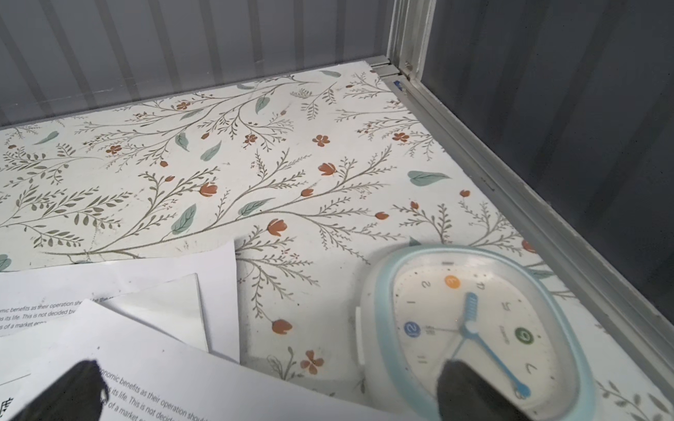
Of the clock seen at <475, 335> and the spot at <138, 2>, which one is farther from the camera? The spot at <138, 2>.
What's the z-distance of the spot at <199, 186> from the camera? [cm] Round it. 29 cm.
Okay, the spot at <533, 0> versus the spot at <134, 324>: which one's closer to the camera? The spot at <134, 324>.
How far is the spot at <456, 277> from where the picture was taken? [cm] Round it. 21 cm.
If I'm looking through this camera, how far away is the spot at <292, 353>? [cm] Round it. 20 cm.
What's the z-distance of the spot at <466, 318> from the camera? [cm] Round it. 19 cm.
